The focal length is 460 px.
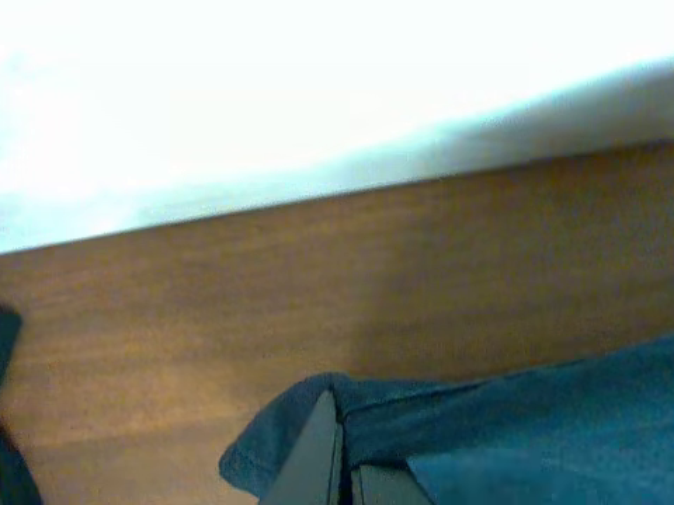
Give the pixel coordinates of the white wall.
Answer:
(320, 84)

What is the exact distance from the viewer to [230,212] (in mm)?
358

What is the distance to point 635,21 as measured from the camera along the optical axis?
0.737ft

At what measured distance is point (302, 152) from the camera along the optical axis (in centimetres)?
29.3

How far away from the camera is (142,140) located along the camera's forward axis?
0.847 ft

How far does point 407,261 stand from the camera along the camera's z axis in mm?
335

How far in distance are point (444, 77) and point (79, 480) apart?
0.34 m

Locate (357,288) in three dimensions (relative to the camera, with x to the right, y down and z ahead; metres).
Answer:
(0.015, 0.026, 0.332)

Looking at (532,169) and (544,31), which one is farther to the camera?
(532,169)

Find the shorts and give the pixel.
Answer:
[604,420]

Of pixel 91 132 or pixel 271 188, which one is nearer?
pixel 91 132

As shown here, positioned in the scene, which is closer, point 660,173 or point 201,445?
point 201,445

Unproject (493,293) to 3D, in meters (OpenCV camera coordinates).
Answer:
(0.112, 0.030, 0.322)

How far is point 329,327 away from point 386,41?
0.19 metres

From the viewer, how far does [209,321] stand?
33.3cm

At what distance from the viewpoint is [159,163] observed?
282 mm

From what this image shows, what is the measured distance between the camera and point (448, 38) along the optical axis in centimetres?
21.9

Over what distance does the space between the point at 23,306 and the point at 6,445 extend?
0.322 feet

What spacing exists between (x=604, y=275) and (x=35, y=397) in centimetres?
41.5
